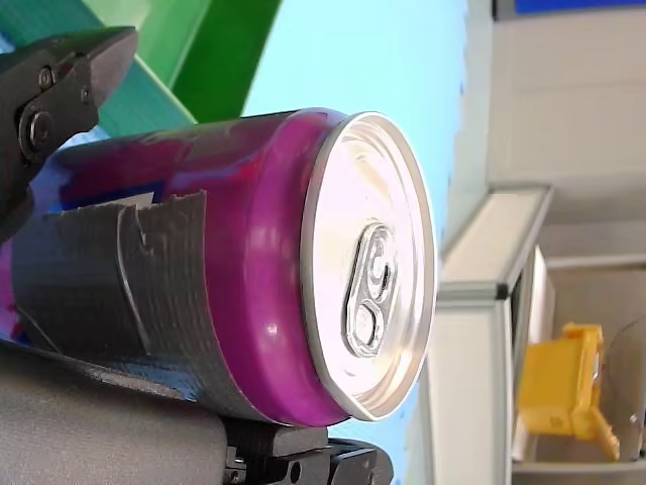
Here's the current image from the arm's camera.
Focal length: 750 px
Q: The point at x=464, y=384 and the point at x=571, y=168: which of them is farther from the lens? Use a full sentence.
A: In this photo, of the point at x=464, y=384 and the point at x=571, y=168, the more distant one is the point at x=571, y=168.
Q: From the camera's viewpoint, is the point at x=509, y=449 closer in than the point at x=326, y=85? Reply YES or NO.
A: NO
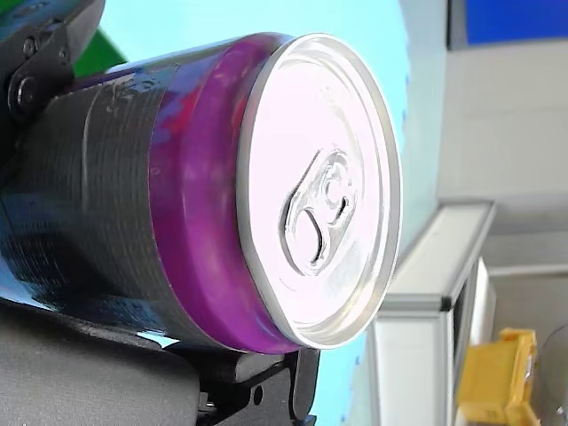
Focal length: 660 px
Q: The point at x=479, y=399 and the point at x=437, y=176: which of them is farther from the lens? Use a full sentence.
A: In this photo, of the point at x=479, y=399 and the point at x=437, y=176, the more distant one is the point at x=437, y=176.
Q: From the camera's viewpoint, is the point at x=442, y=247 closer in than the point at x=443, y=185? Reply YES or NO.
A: YES
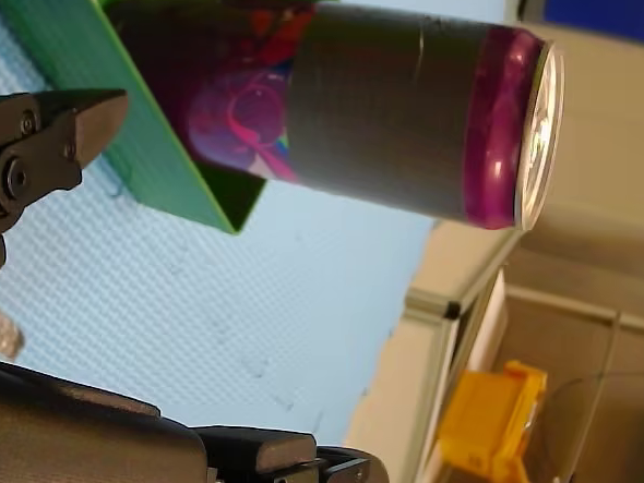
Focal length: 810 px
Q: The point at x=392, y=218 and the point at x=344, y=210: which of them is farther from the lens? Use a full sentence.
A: In this photo, of the point at x=392, y=218 and the point at x=344, y=210, the more distant one is the point at x=392, y=218.
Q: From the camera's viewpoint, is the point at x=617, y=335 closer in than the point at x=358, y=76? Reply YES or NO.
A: NO
